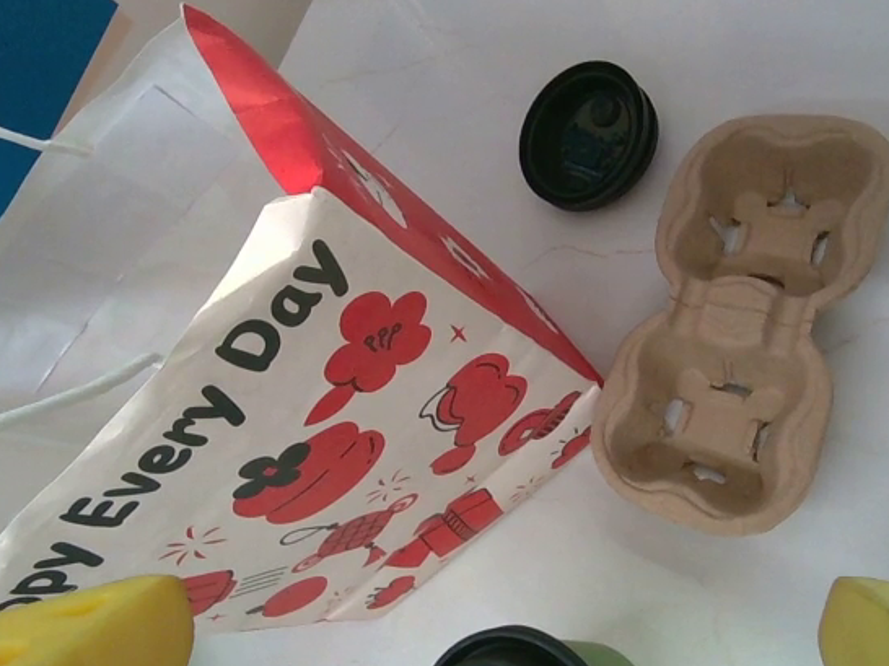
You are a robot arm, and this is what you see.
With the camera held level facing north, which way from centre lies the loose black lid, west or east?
east
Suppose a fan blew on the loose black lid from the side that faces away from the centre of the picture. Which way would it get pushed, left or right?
left
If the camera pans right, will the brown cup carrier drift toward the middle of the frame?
yes
